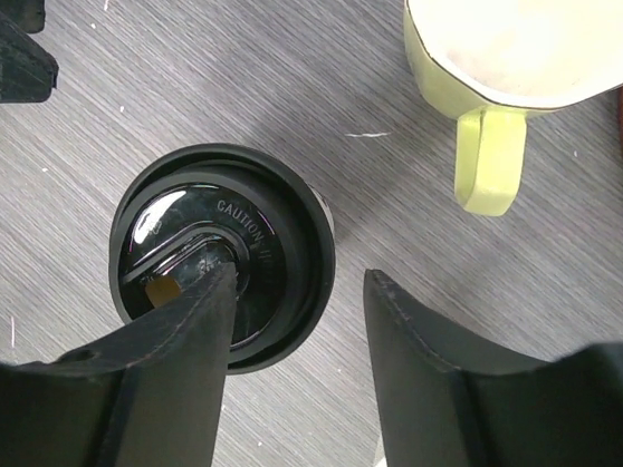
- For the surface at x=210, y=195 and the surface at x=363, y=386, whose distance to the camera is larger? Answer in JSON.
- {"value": "surface at x=363, y=386"}
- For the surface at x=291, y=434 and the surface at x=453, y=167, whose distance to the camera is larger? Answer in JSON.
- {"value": "surface at x=291, y=434"}
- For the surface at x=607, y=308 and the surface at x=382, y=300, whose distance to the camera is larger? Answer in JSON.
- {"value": "surface at x=607, y=308"}
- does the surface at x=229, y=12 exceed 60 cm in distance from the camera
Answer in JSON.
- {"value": false}
